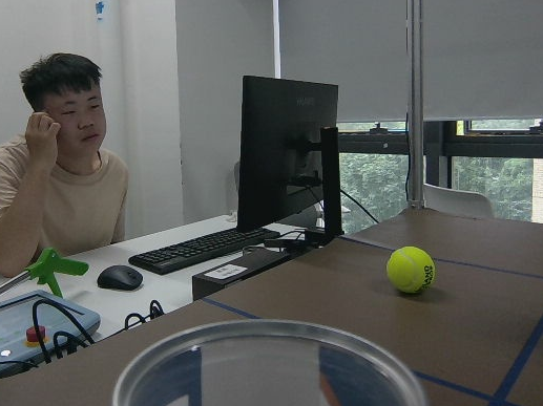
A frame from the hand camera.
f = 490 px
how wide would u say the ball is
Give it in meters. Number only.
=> 0.067
